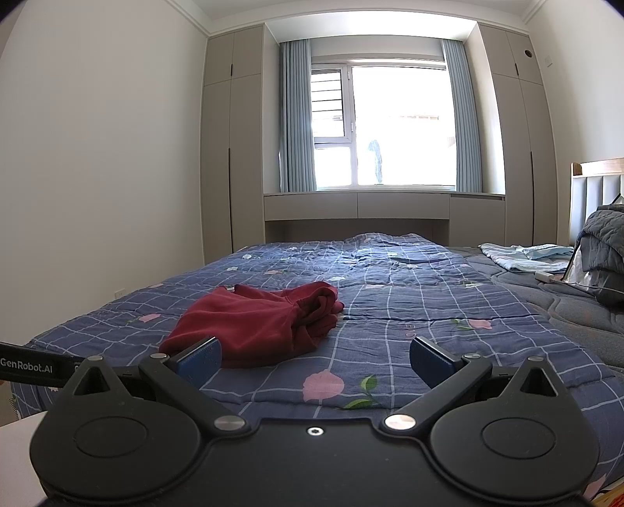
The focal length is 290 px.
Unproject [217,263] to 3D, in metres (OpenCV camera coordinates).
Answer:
(-0.384, -0.021, 1.097)

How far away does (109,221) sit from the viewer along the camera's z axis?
4.263 ft

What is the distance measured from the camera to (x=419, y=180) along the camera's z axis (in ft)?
8.128

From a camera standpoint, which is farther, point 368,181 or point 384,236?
point 368,181

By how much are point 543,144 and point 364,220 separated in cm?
167.7

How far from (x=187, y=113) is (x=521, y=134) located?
2.630 meters

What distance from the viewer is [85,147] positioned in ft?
3.454

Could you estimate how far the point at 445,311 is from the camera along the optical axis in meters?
0.484

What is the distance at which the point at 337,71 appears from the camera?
2.456 m

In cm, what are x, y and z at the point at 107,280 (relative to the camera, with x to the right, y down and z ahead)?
(-113.6, 6.7, 129.0)

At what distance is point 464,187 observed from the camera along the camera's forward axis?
2272 mm

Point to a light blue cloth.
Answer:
(523, 257)

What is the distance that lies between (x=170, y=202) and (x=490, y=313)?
1.995 m

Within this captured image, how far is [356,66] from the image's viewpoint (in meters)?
2.401

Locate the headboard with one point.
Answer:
(597, 195)

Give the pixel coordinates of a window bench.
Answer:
(382, 207)

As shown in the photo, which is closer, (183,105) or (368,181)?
(183,105)

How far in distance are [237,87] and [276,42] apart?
78.0 centimetres

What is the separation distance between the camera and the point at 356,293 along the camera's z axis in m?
0.621
